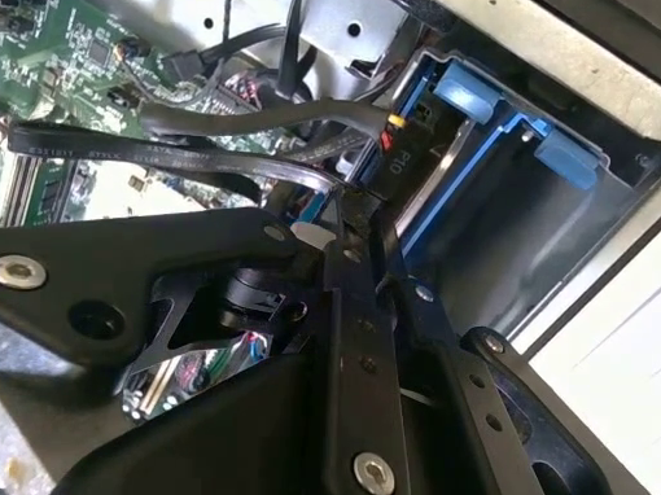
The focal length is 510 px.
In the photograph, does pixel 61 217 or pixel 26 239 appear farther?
pixel 61 217

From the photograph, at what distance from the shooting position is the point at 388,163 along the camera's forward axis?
0.490 feet

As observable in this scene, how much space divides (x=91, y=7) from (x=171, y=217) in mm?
254

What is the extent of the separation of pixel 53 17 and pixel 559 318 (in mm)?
314

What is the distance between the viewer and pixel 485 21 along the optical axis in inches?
4.53

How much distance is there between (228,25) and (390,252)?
0.193 m

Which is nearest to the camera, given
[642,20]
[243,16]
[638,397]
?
[642,20]

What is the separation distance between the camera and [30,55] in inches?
12.20

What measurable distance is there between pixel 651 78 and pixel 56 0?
1.016 feet

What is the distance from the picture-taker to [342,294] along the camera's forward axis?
10.2cm

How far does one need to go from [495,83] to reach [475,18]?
0.072ft

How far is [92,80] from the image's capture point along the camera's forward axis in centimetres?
30.8

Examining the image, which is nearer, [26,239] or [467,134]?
[26,239]

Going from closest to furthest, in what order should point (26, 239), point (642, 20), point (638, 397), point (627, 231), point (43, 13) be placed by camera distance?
point (26, 239), point (642, 20), point (627, 231), point (43, 13), point (638, 397)

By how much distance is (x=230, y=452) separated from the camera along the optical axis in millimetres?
67

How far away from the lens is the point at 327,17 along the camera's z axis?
0.189 meters

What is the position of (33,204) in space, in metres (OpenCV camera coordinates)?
(-0.184, -0.027, 0.318)

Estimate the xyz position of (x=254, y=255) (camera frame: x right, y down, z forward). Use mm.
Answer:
(-15, 2, 102)

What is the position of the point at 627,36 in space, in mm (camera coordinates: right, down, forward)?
(65, -46, 109)

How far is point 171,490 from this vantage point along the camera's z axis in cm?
5.9

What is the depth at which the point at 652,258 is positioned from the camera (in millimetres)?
292

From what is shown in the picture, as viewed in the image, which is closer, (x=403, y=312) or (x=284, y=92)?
(x=403, y=312)
